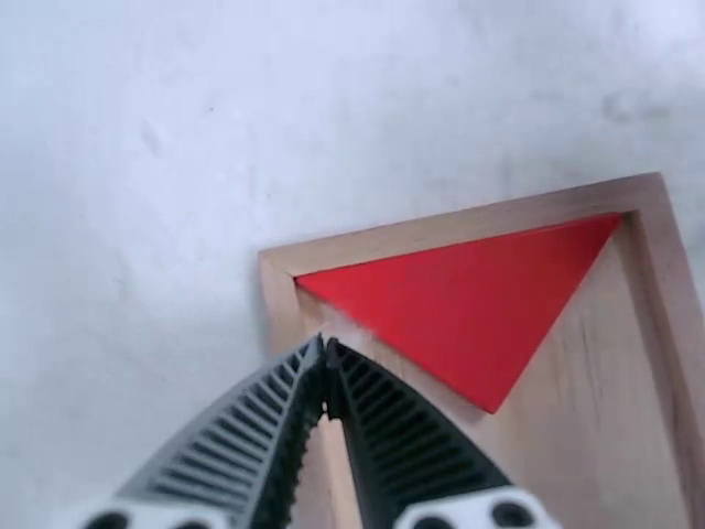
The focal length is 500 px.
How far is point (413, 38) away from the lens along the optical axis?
0.537 feet

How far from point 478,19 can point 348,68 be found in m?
0.045

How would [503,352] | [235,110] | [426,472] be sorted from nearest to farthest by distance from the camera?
[426,472] < [503,352] < [235,110]

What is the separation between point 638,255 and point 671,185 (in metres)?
0.026

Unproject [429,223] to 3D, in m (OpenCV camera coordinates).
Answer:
(0.023, -0.013, 0.149)

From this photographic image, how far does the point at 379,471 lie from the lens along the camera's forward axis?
8.6 centimetres

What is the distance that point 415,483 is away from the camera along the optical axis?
82 millimetres

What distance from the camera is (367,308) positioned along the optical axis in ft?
0.483

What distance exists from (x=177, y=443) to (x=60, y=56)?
14.7cm

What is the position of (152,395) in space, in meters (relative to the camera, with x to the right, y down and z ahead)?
(-0.062, 0.040, 0.155)

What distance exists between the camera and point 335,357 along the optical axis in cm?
12.2

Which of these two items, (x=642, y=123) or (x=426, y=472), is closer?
(x=426, y=472)

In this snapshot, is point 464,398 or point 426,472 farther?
point 464,398

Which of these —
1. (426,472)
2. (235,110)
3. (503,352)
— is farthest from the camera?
(235,110)

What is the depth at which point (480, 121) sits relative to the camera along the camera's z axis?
6.27 inches

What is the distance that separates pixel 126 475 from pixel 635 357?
6.16 inches

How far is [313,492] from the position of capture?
14.5 cm

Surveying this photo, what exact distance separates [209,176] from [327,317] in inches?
2.36

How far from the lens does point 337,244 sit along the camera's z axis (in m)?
0.150

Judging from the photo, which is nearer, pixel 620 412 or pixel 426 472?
pixel 426 472

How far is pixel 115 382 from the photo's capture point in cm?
15.6

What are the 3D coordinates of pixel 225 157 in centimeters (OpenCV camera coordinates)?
(-4.2, -3.5, 16.2)
